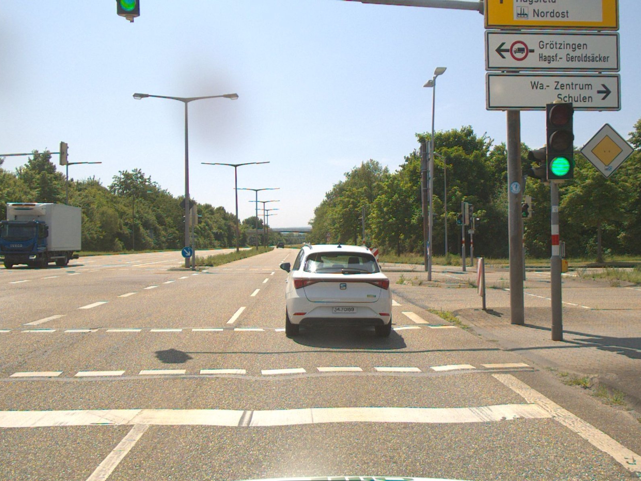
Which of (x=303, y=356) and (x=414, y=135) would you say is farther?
(x=414, y=135)

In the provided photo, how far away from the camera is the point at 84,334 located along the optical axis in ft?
34.8

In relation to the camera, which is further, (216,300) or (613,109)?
(216,300)

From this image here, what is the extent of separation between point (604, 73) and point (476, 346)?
19.4 feet

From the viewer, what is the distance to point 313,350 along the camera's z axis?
30.3 feet

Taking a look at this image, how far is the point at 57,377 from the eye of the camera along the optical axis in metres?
7.31

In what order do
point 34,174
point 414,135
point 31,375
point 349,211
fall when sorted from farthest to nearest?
point 34,174 → point 349,211 → point 414,135 → point 31,375

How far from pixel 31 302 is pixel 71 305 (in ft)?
3.83

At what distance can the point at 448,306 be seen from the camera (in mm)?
15089

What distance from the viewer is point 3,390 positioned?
6.60m

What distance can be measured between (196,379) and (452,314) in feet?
23.4

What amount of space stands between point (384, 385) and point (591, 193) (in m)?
40.2

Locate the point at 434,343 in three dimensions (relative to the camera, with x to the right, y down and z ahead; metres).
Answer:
(1.72, 1.48, 9.75)

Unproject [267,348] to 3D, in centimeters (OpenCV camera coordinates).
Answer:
(-77, 150, 946)

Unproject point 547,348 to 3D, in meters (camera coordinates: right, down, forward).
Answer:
(3.24, 1.47, 9.20)

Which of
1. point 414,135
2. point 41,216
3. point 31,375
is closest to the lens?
point 31,375

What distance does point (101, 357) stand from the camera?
8613 mm

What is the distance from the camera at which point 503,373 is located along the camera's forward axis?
749 cm

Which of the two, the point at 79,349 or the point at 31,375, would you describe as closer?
the point at 31,375

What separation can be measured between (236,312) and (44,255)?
26.9m

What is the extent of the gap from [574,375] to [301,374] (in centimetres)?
313

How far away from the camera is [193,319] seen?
1276 cm

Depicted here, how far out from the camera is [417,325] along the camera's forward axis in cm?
1179
